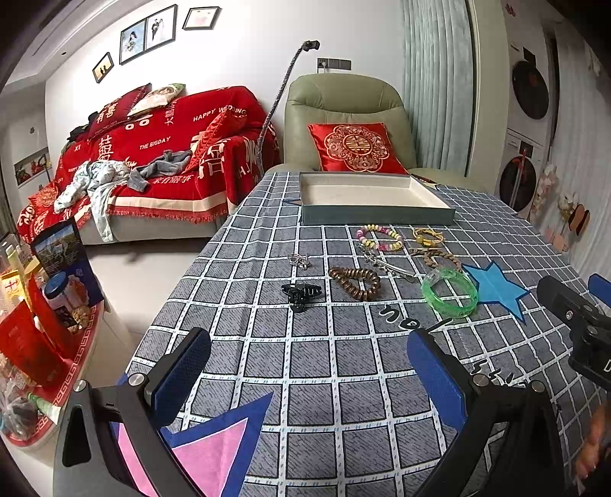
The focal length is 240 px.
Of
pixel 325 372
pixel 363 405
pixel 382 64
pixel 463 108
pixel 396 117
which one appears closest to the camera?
pixel 363 405

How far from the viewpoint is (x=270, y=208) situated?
44.2cm

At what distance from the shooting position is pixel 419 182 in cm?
50.6

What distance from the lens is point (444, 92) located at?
2.912 feet

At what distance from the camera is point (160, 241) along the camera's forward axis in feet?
4.669

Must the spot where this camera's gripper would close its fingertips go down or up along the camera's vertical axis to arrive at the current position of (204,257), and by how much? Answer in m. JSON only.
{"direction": "up", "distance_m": 0.041}

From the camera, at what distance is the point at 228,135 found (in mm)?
1053

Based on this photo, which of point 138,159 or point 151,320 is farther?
point 138,159

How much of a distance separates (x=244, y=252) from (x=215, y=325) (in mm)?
133

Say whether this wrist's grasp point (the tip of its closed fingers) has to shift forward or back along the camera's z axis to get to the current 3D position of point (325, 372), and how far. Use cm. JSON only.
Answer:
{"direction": "forward", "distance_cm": 4.9}

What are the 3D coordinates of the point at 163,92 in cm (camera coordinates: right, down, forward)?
(-111.1, -129.5, 120.4)

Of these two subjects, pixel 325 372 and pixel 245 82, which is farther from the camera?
pixel 245 82

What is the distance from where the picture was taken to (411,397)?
15.3cm

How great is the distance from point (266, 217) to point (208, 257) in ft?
0.461

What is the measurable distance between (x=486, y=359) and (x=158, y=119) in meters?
2.075

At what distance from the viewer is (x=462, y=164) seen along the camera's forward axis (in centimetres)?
101.1

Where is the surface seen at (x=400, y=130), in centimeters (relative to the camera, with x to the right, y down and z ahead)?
(54.4, -77.3, 116.0)

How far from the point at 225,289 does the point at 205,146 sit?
105.5 cm

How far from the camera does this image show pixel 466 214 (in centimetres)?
44.7

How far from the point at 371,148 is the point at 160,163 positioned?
1113mm

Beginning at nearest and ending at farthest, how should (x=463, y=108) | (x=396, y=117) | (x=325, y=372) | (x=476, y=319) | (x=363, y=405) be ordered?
1. (x=363, y=405)
2. (x=325, y=372)
3. (x=476, y=319)
4. (x=463, y=108)
5. (x=396, y=117)

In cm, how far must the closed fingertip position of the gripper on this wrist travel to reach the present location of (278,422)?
8.7

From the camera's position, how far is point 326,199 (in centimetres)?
46.4

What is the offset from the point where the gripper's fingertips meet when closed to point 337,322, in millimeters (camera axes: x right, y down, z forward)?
(29, 25, 92)

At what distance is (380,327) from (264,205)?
335 millimetres

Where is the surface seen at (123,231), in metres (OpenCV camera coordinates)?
(-1.115, -0.182, 1.091)

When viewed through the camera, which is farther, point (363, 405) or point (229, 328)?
point (229, 328)
